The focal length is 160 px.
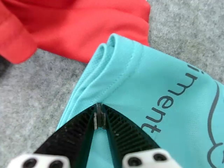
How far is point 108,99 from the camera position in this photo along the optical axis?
0.422ft

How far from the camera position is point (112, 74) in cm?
11.8

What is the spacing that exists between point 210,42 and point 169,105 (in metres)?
0.067

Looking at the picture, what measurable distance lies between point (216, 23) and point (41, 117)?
169 mm

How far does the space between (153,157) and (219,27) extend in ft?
0.424

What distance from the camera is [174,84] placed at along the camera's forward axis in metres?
0.124

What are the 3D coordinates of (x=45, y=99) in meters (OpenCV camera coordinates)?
(-0.051, 0.014, 0.130)

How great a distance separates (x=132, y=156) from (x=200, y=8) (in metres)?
0.134

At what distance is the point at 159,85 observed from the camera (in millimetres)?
125

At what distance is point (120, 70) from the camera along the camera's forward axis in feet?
0.384

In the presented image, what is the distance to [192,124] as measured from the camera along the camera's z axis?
13.1 cm

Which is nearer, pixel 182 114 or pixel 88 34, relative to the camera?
pixel 88 34

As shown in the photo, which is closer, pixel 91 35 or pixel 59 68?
pixel 91 35

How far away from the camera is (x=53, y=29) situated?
0.338 ft

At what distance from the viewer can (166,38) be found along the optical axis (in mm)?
135

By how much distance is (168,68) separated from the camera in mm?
120

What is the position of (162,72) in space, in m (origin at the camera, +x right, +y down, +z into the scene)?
(0.041, -0.007, 0.121)

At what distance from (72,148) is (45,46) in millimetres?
63

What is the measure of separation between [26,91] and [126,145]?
0.091 m

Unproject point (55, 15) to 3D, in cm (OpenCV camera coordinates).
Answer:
(-3.4, -4.4, 10.4)
